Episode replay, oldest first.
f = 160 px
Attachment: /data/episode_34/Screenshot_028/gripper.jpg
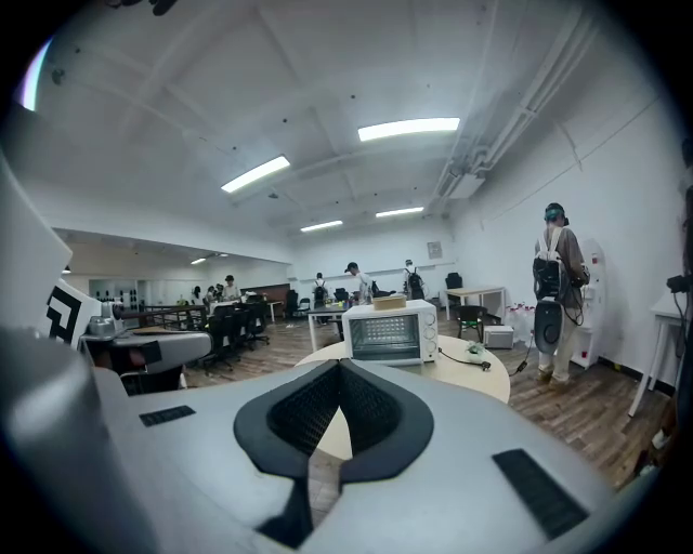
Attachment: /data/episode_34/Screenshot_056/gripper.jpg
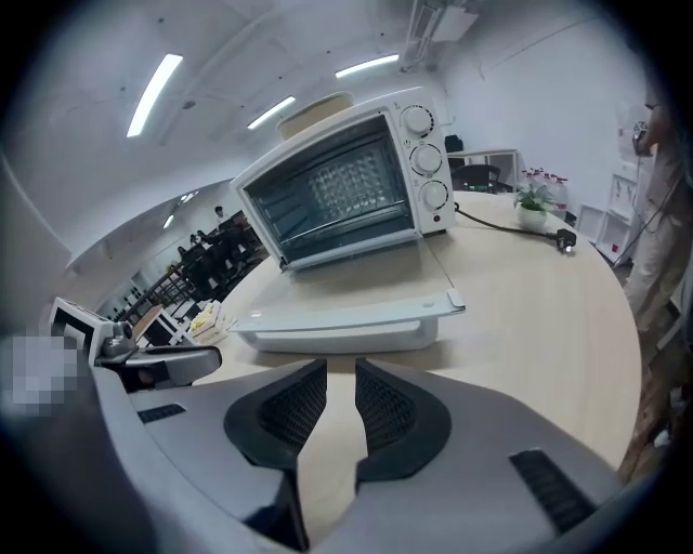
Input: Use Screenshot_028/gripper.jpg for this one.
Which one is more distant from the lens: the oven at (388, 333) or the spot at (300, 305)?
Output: the spot at (300, 305)
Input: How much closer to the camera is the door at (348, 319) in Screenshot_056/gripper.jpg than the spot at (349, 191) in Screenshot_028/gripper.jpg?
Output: 3.48 metres
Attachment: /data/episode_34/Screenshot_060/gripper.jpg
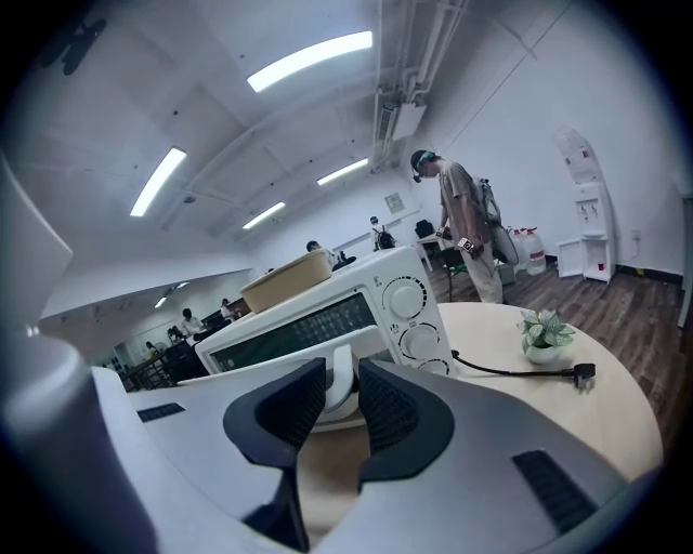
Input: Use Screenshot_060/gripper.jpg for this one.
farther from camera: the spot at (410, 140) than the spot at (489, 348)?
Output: yes
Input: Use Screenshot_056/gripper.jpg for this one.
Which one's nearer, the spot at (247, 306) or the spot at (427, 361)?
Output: the spot at (427, 361)
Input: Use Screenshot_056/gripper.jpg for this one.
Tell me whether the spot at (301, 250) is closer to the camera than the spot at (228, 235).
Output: yes
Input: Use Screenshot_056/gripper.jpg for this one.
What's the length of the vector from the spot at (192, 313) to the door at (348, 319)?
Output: 3.33 metres
